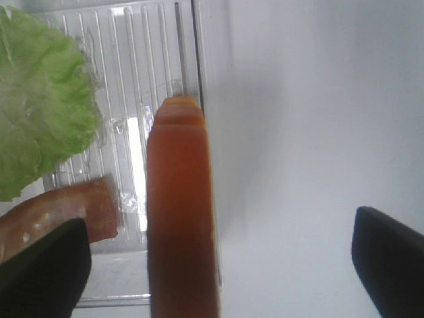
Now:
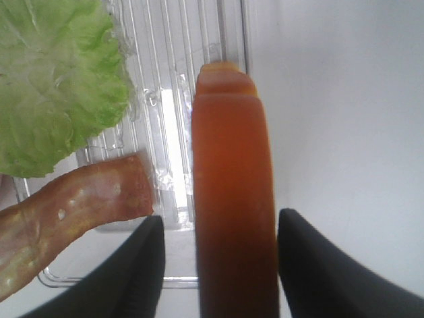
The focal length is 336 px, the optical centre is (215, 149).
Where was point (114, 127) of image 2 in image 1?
[81, 154]
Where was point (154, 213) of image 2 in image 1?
[118, 235]
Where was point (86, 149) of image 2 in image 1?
[53, 174]
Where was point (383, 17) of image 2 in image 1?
[317, 62]
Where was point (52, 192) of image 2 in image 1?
[19, 216]
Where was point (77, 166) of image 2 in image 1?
[43, 191]
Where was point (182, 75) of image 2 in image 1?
[147, 107]
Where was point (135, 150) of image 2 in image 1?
[101, 175]
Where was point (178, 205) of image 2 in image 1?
[142, 227]
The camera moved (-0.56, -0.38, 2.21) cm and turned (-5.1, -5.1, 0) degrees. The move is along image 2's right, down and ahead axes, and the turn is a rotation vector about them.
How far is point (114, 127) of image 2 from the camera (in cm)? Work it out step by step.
In image 1: (81, 154)
Lens distortion: small
With the camera's turn undone = (81, 154) rotated by (5.1, 5.1, 0) degrees = (114, 124)
Shift in y = 124 - 127 = -3 px, too small to triangulate
Depth by eye ~ 22.4 cm
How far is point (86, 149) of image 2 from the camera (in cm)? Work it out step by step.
In image 1: (53, 174)
Lens distortion: small
With the camera's turn undone = (53, 174) rotated by (5.1, 5.1, 0) degrees = (89, 144)
Shift in y = 144 - 149 = -5 px, too small to triangulate
Depth by eye ~ 23.0 cm
